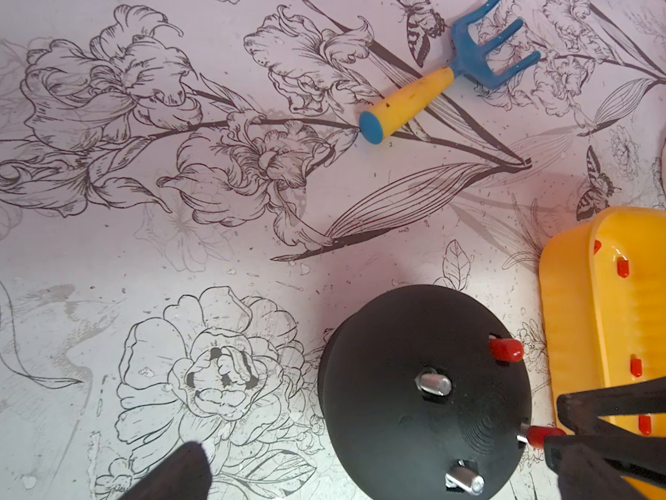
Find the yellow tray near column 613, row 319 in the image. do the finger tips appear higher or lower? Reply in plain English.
The finger tips are lower in the image.
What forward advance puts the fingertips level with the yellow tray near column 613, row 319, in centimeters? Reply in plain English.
Along where the gripper points, the separation between its tips and the yellow tray near column 613, row 319 is 25.8 centimeters.
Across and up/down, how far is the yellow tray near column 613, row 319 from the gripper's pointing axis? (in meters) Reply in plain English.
Aligning the claw with the yellow tray near column 613, row 319 in gripper coordinates takes 0.245 meters to the right and 0.140 meters down.
